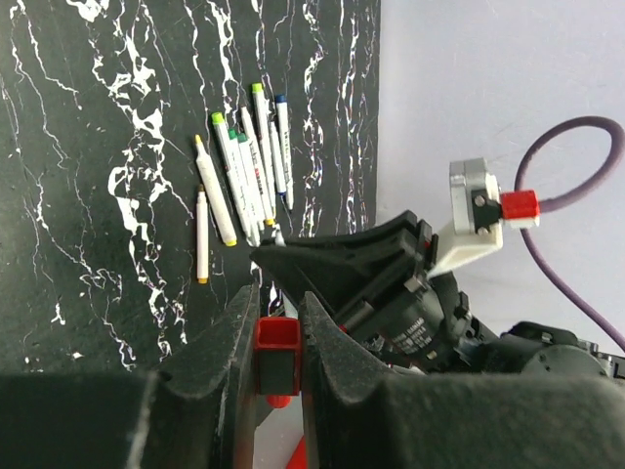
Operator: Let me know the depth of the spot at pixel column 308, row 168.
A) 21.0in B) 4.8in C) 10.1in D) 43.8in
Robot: A) 21.0in
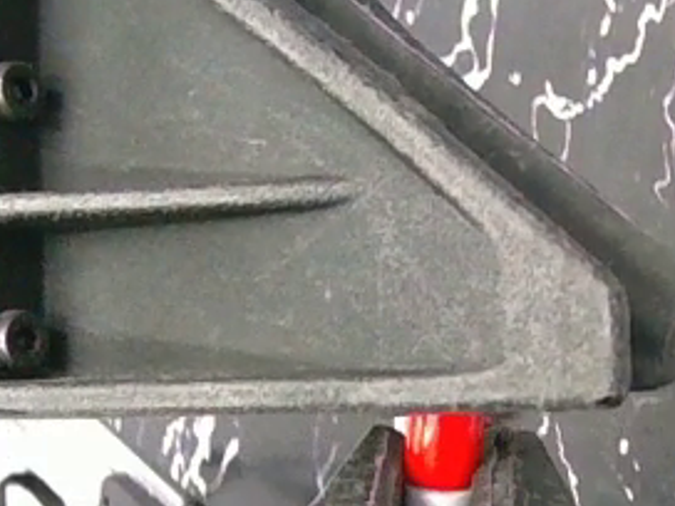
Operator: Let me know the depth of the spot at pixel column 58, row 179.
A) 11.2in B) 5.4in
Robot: B) 5.4in
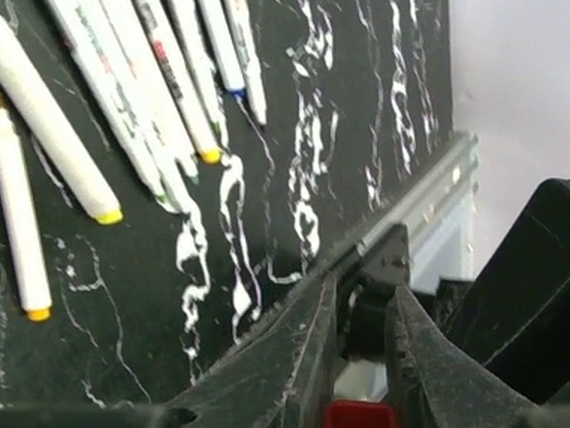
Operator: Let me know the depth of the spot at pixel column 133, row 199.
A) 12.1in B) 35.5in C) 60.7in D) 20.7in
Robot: A) 12.1in
